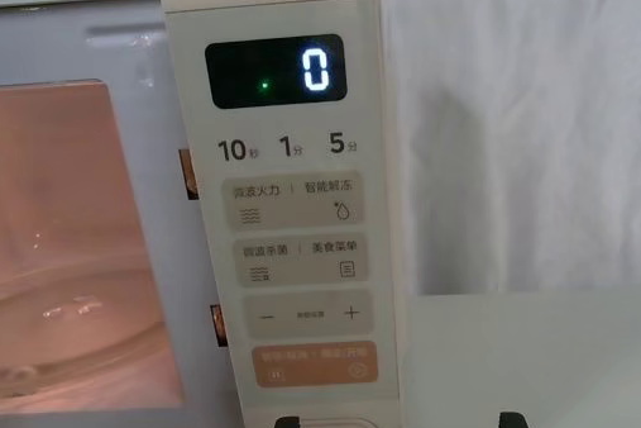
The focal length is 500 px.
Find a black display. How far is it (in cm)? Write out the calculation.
Location: (285, 70)
Edges: (209, 77), (344, 66)
Apparent span = √((344 - 209)² + (77 - 66)²) = 135 px
Physical span ≈ 5.2 cm
Distance = focal length · physical span / apparent span = 500 · 5.2 / 135 = 19.3 cm
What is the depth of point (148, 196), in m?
0.208
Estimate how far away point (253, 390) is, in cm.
24.1
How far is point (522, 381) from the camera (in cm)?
36.1
